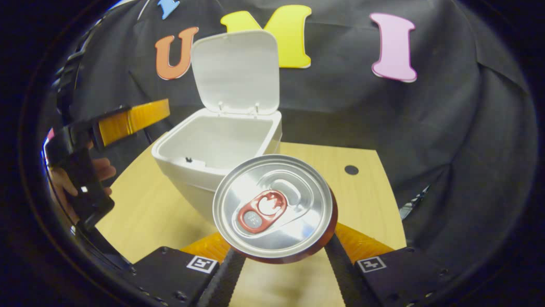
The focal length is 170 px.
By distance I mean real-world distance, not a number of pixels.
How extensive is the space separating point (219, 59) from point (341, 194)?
513mm

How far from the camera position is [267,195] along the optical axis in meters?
0.09

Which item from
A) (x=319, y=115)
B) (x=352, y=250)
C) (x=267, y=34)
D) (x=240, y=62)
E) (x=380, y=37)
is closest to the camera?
(x=352, y=250)

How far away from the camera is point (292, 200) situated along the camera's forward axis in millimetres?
84

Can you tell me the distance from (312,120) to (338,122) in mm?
97

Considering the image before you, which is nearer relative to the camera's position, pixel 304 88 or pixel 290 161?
pixel 290 161

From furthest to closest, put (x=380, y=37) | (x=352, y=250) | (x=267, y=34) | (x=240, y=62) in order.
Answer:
1. (x=380, y=37)
2. (x=240, y=62)
3. (x=267, y=34)
4. (x=352, y=250)

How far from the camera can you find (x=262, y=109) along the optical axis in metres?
0.33

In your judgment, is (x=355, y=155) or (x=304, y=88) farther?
(x=355, y=155)

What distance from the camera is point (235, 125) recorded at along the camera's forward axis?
1.171 ft

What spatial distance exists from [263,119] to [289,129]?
0.34 metres

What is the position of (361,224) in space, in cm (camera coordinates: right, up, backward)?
(23.8, -22.6, -36.7)

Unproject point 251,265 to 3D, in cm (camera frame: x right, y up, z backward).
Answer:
(-5.9, -30.0, -30.7)

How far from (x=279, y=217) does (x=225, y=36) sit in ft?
1.05

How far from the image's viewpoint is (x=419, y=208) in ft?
2.32

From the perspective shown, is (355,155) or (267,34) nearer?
(267,34)

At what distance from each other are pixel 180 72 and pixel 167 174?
25.16 inches

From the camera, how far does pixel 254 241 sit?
7.6 cm

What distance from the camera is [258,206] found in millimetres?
85

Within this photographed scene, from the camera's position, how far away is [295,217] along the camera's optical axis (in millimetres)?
80

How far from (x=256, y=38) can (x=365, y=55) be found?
384mm

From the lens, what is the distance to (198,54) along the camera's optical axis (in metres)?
0.25

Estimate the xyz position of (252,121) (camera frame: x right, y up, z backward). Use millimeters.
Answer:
(-43, 75, -335)
